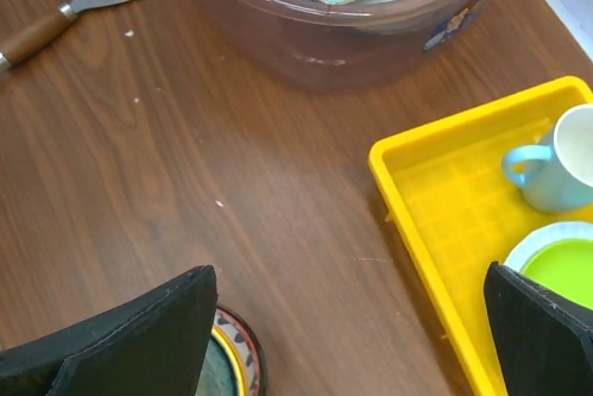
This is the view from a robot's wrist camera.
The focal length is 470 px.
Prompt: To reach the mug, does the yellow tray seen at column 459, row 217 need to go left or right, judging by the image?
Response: right

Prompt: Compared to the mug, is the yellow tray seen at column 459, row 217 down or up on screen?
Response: down

